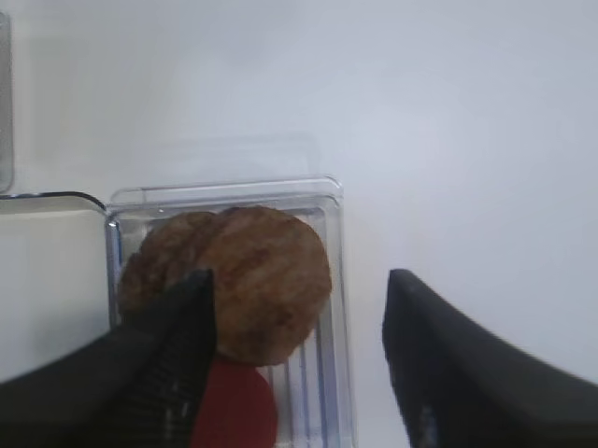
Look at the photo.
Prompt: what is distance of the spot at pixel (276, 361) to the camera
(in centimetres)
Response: I'd say 27 centimetres.

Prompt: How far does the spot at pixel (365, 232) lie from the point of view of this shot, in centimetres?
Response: The depth is 31 centimetres.

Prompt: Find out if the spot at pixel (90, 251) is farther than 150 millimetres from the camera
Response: yes

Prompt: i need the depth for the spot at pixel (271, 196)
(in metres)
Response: 0.31 metres, roughly.

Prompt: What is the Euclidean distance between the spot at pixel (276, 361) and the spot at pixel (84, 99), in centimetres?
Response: roughly 21 centimetres

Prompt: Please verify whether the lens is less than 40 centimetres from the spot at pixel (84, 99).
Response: yes

